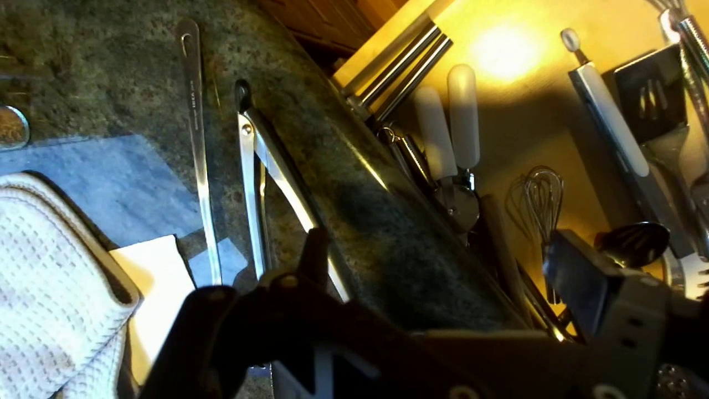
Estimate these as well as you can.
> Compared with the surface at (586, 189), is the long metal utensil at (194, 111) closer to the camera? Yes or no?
yes
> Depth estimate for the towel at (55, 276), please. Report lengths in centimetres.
43.2cm
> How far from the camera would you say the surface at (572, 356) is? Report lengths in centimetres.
8.8cm
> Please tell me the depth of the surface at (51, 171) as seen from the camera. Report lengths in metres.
0.427m
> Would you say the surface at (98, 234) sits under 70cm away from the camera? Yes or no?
yes
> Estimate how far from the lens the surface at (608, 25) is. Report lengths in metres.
0.393m
